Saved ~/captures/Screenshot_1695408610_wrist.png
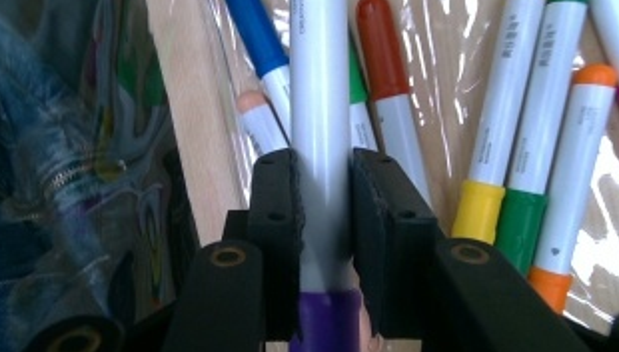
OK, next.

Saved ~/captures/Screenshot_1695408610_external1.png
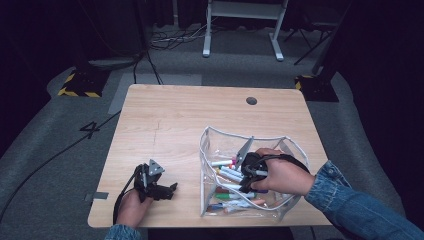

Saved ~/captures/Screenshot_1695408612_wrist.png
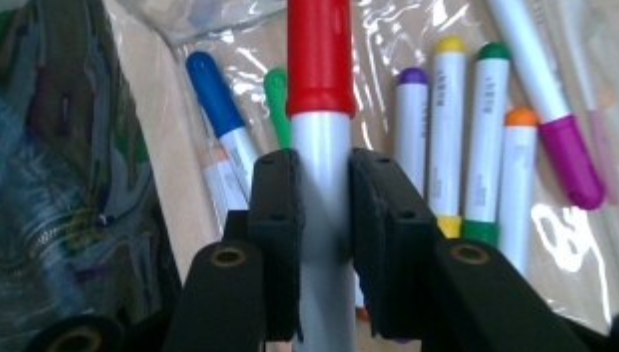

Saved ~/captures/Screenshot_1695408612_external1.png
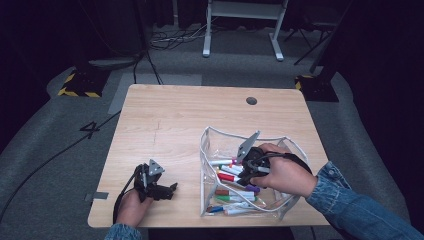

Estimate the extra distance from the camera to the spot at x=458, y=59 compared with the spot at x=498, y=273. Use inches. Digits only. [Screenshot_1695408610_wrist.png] 5.2
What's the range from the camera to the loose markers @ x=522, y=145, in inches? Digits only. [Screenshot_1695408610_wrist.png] 7.5
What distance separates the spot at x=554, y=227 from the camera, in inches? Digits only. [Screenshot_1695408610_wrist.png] 7.5
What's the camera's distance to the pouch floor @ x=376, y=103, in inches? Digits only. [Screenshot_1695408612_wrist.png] 9.0
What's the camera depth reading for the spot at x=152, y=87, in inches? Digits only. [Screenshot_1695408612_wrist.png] 9.2
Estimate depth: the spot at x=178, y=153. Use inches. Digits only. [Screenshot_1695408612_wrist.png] 9.2
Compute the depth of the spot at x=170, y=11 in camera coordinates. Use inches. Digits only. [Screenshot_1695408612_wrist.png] 9.1
